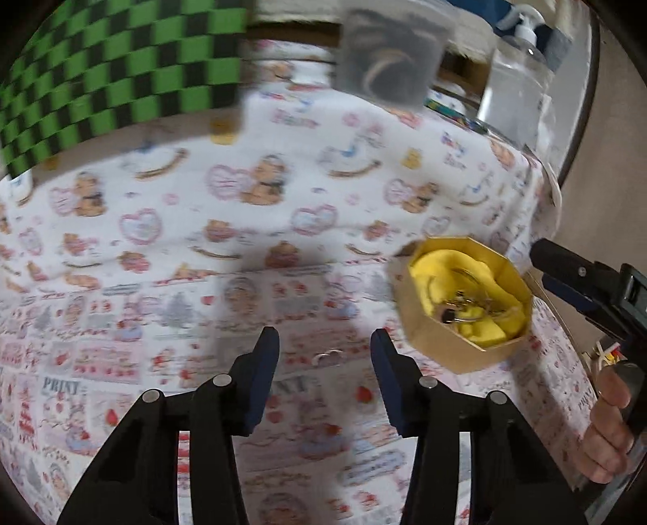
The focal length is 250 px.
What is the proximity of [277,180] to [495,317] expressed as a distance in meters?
0.193

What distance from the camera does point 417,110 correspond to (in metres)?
0.155

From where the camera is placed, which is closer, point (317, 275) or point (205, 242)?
point (205, 242)

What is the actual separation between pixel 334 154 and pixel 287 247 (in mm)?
84

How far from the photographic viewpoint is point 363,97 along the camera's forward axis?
0.461ft

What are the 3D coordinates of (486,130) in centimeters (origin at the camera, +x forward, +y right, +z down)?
(17.4, 15.9, -13.5)

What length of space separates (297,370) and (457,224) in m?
0.213

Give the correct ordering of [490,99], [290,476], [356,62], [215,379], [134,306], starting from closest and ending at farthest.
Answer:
[215,379] → [290,476] → [356,62] → [134,306] → [490,99]

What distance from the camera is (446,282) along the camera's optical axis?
200mm

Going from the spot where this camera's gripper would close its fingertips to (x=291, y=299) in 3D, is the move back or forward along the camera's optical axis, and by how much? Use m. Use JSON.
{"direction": "forward", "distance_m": 0.061}

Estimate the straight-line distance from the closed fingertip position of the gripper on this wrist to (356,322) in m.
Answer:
0.063

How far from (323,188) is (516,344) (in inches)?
7.25

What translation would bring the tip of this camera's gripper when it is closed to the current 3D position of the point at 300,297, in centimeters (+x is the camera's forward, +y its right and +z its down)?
(6.4, -1.7, -1.3)

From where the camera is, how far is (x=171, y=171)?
0.123 meters

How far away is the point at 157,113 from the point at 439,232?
0.259m

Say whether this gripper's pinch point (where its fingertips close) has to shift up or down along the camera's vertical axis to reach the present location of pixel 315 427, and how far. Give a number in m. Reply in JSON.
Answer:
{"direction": "down", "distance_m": 0.060}

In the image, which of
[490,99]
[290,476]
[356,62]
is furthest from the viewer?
[490,99]

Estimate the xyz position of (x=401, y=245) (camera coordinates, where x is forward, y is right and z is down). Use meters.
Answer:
(0.239, 0.079, -0.024)

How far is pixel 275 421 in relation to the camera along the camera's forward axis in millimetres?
127

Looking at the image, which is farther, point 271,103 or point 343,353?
point 343,353

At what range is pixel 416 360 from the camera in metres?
0.169

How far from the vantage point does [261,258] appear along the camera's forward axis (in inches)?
7.95

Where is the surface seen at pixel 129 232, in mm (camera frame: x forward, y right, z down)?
(140, -140, -27)

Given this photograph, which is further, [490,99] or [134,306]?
[490,99]

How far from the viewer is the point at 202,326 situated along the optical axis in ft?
0.538

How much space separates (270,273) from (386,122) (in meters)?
0.147

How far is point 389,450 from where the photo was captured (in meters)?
0.120
